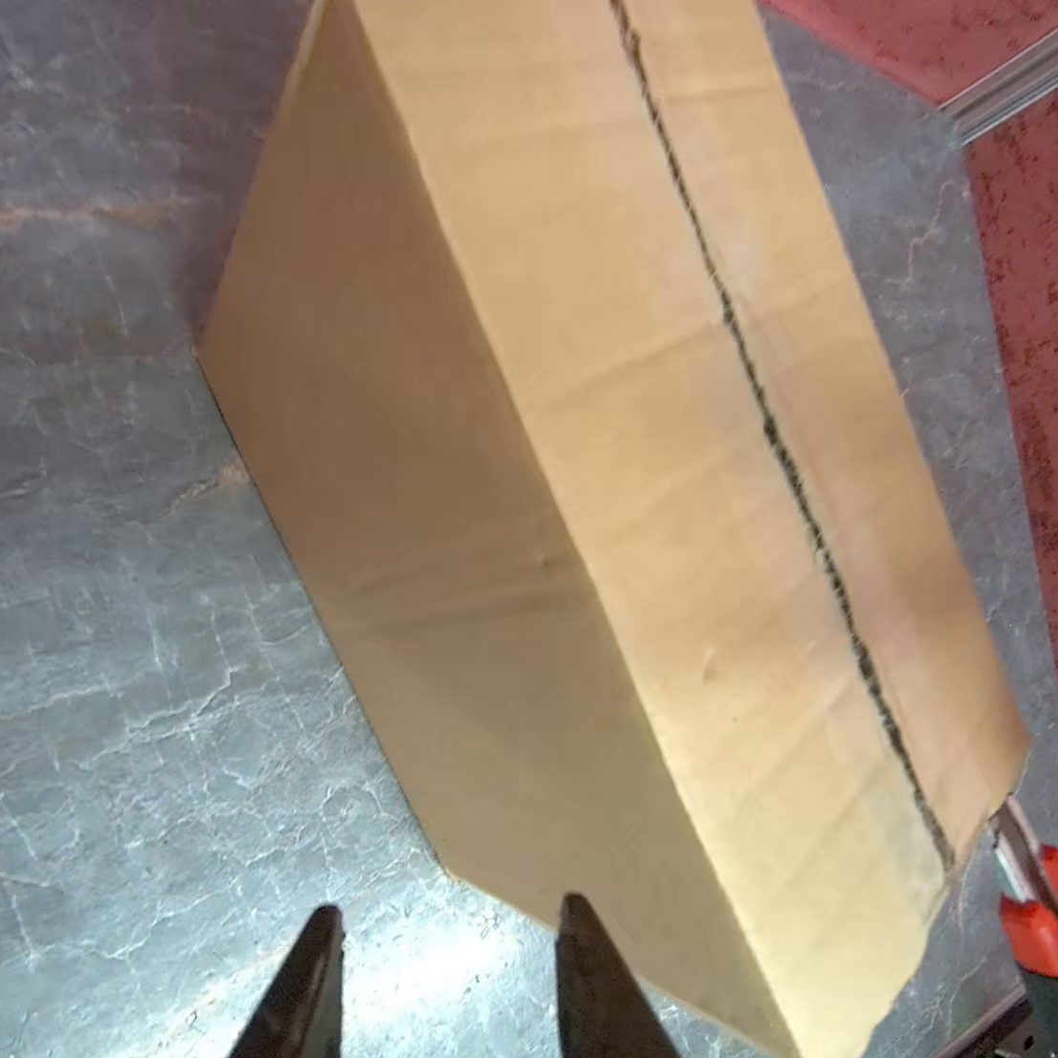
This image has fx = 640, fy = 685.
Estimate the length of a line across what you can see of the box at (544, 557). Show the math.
Actual size ≈ 19.8 cm
Edge pixels: (331, 638), (908, 421)
Size in the image = sqrt((908 - 331)^2 + (638 - 421)^2) = 616 px
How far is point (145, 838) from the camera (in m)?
0.223
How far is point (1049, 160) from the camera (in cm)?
62.1
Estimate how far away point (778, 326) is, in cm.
16.1
